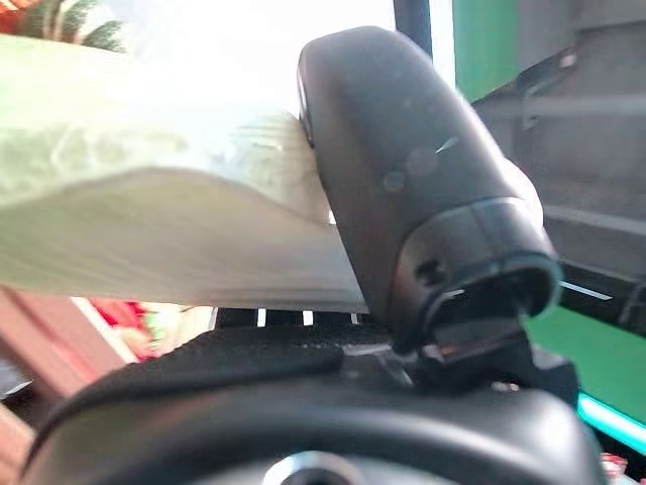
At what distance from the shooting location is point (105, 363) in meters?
0.444

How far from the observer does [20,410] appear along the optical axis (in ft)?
1.430

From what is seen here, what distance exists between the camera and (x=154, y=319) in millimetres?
680

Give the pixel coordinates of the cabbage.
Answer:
[151,202]

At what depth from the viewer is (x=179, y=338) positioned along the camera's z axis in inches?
28.58

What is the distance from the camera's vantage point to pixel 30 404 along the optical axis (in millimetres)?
443
